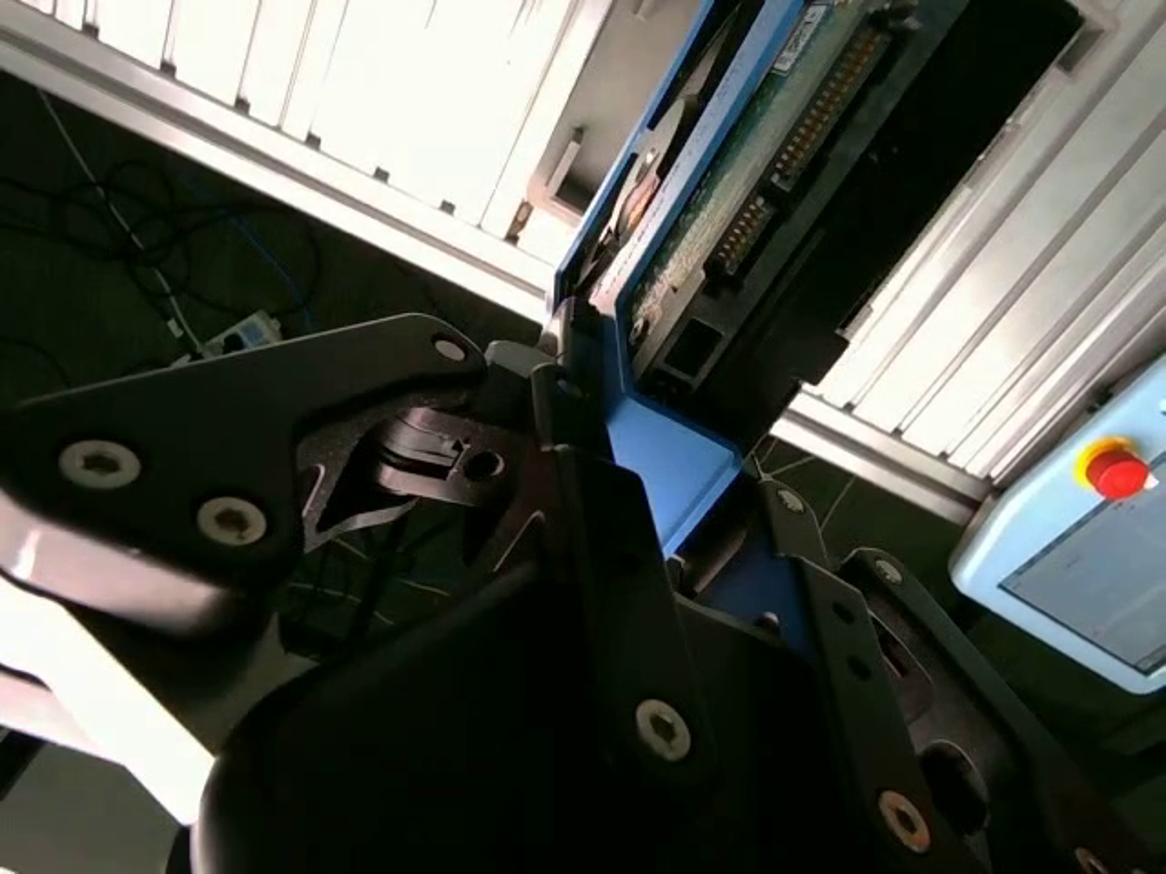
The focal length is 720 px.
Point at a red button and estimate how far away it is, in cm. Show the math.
Position in the image: (1119, 474)
Opposite edges: (1100, 456), (1137, 493)
Size in pixels = √((1137 − 1100)² + (493 − 456)²) = 52 px
True size ≈ 3.0 cm
Depth = focal length × true size / size in pixels = 720 × 3.0 / 52 = 41.5 cm
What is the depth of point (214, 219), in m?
1.251
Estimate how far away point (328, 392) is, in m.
0.090
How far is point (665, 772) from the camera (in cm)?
6.2
